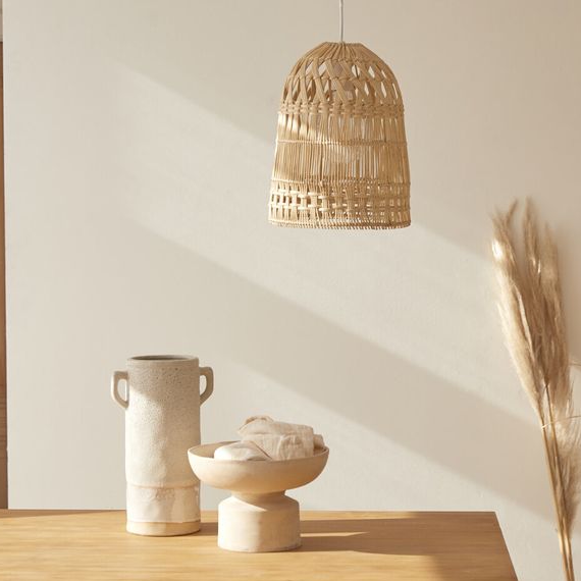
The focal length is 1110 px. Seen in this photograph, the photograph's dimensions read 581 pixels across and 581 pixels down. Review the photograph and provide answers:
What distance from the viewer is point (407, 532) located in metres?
2.56

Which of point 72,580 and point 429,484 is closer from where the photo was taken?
point 72,580

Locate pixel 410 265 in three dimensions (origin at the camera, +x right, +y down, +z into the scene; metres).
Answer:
(0.41, -0.09, 3.83)

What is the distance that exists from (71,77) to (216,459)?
1.93 meters

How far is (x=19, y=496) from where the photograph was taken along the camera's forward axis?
3.89m

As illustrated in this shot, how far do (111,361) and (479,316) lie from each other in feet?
4.22

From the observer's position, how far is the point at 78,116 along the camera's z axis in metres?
3.83

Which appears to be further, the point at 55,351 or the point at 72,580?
the point at 55,351

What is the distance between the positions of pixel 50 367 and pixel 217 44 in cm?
126

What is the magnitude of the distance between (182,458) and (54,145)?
1695 millimetres

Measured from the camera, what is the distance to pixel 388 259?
12.6 feet

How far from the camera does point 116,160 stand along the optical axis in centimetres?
384

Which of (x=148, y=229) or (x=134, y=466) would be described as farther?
(x=148, y=229)

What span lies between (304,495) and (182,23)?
168 centimetres

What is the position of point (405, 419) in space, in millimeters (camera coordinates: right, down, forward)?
(398, 447, 3861)

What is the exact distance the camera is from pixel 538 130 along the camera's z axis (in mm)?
3799

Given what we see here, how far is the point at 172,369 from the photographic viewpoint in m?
2.49

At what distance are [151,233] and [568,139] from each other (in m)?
1.47

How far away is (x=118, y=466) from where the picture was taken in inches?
154

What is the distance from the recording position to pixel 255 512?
7.80 ft

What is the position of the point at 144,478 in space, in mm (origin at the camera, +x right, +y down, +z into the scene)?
(-328, 422, 2494)
